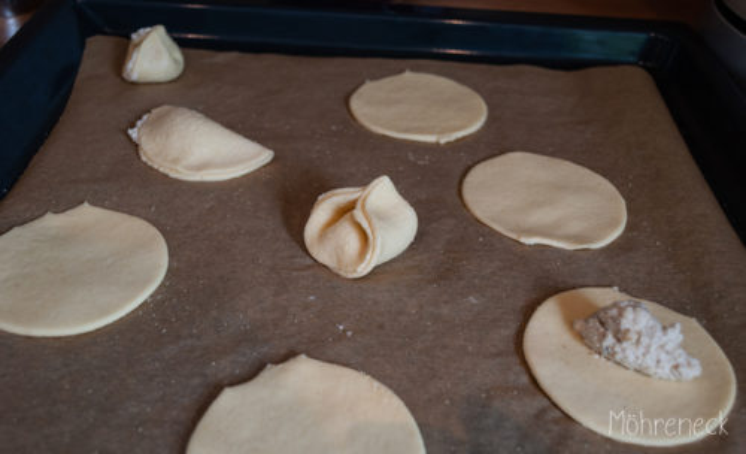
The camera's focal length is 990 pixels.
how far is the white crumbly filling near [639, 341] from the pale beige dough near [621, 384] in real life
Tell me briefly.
Looks like 0.021 meters.
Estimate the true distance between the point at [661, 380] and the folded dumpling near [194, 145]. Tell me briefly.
I get 0.268 meters.
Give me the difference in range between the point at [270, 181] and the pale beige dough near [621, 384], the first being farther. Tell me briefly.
Depth difference is 0.095 meters.
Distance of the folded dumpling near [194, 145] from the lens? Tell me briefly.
0.533 meters from the camera.
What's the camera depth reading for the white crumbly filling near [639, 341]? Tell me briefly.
Looks like 0.435 meters.
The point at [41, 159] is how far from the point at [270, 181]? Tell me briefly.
~0.124 meters
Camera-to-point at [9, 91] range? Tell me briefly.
0.537 meters from the camera.
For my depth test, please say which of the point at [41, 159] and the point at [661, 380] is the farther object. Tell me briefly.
the point at [41, 159]
